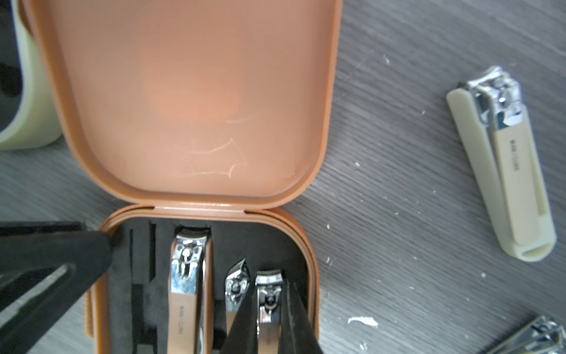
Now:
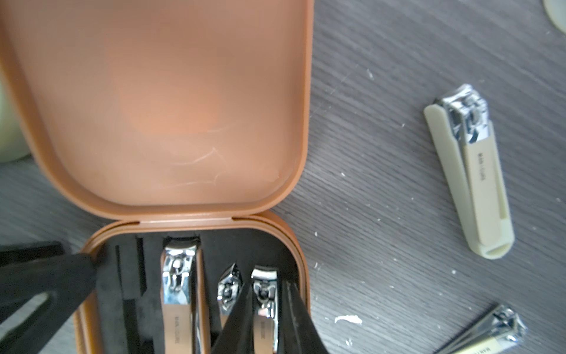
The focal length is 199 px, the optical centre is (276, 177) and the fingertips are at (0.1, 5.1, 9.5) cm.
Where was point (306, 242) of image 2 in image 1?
[317, 235]
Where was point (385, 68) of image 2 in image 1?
[403, 53]
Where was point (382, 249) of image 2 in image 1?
[400, 246]
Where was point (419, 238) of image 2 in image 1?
[442, 236]
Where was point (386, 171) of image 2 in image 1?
[405, 162]
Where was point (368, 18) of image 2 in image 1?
[384, 3]
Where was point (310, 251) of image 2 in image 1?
[321, 245]
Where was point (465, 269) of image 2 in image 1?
[497, 273]
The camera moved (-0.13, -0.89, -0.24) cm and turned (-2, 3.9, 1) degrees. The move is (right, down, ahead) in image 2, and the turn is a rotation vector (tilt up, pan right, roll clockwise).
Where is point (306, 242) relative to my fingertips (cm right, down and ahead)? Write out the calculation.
Match in image 1: (317, 235)
Lens distortion: small
Corrected for the turn = (317, 235) rotated by (2, -3.9, -1) degrees = (304, 226)
Parallax in y = 226 − 242 = -16 px
Pixels from centre = 226 − 177 = 49 px
Depth = (focal length × move down − pixels from centre × move ahead) ÷ parallax = (199 × (-0.89) − 49 × (-0.24)) ÷ (-16) = (-177.11 − (-11.76)) ÷ (-16) = -165.35 ÷ (-16) = 10.3 cm
Right of the camera ≈ 1.6 cm
Down from the camera ≈ 3.1 cm
Offset = (right, down, depth) − fingertips = (1.6, 3.1, 10.3) − (0.1, 5.1, 9.5) = (1.5, -2.0, 0.8) cm
Is that point where the fingertips would close? no
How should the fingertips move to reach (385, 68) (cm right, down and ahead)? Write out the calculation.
Match in image 1: (403, 53)
Lens distortion: small
Corrected for the turn = (403, 53) rotated by (2, -3.9, -1) degrees = (385, 46)
Parallax in y = 46 − 68 = -22 px
Pixels from centre = 46 − 177 = -131 px
Depth = (focal length × move down − pixels from centre × move ahead) ÷ parallax = (199 × (-0.89) − (-131) × (-0.24)) ÷ (-22) = (-177.11 − 31.44) ÷ (-22) = -208.55 ÷ (-22) = 9.5 cm
Right of the camera ≈ 5.2 cm
Down from the camera ≈ -4.9 cm
Offset = (right, down, depth) − fingertips = (5.2, -4.9, 9.5) − (0.1, 5.1, 9.5) = (5.1, -10.0, 0.0) cm
Is that point where the fingertips would close? no
